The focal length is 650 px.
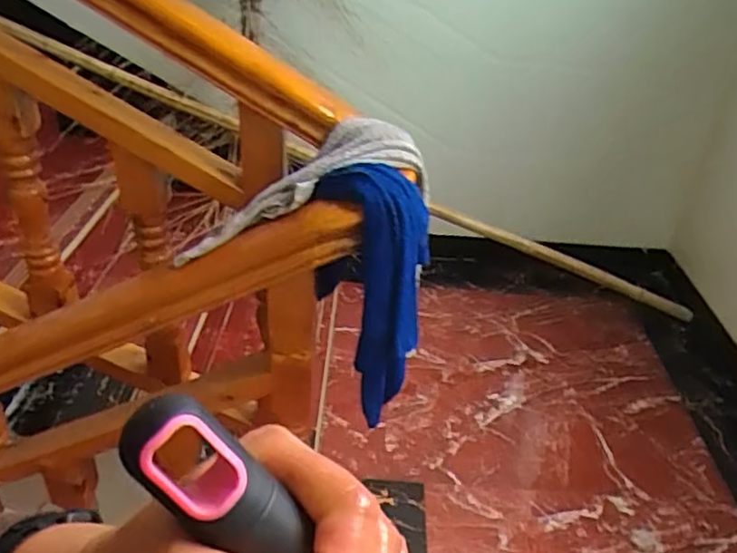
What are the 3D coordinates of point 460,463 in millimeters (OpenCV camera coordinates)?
(213, 436, 1513)

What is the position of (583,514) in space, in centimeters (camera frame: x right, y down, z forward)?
(45.7, 50.7, 138.3)

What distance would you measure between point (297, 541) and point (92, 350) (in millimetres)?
690

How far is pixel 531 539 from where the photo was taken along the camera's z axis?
1331mm

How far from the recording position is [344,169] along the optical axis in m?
0.74

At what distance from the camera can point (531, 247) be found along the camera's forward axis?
180.1cm

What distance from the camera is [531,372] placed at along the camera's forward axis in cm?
174.4

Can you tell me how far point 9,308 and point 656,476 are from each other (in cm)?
137.0

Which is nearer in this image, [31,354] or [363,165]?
[363,165]

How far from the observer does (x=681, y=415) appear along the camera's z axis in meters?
1.65

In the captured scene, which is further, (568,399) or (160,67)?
(160,67)

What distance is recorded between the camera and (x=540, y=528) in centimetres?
135.3

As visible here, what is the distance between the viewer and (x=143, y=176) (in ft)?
2.88

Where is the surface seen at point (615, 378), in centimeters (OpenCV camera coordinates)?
(66.1, 27.3, 174.3)

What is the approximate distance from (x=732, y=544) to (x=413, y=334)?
1.02 m

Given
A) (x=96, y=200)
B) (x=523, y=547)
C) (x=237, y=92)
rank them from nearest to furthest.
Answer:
(x=237, y=92)
(x=523, y=547)
(x=96, y=200)

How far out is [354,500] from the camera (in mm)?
197

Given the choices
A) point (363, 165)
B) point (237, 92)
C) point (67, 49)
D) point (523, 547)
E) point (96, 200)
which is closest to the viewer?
point (363, 165)

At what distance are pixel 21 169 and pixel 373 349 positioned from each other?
54.0 centimetres

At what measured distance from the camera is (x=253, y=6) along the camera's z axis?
1.75 meters

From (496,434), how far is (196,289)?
1.02 m

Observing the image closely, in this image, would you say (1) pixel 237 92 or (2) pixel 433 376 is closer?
(1) pixel 237 92

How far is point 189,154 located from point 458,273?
4.609 ft
